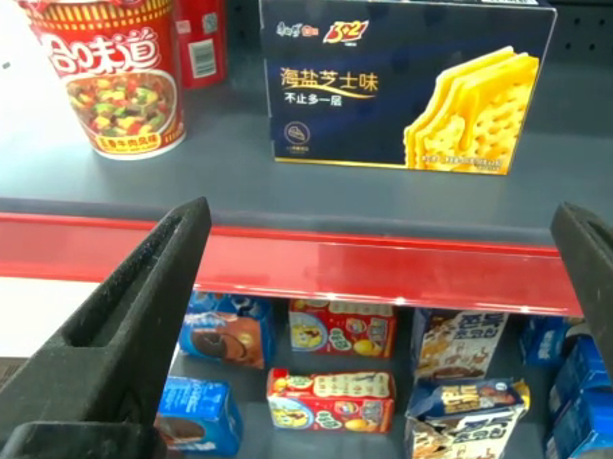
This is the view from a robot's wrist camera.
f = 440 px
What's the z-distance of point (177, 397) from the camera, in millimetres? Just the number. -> 494
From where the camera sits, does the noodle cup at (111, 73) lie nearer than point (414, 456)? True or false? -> true
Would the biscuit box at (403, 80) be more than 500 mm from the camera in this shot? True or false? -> false
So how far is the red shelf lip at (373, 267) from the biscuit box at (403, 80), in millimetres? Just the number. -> 106
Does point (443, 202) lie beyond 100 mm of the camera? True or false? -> true
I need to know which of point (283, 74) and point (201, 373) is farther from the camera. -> point (201, 373)
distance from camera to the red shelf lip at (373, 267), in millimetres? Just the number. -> 237
